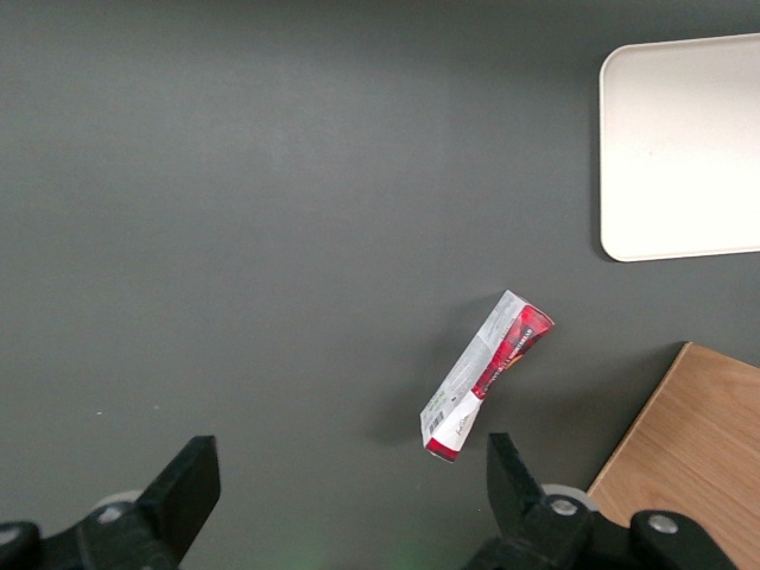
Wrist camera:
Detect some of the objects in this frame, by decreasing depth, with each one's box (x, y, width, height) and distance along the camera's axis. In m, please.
1. white tray: [600, 33, 160, 228]; 0.579 m
2. brown wooden board: [589, 343, 171, 227]; 0.532 m
3. red and white box: [420, 291, 133, 171]; 0.522 m

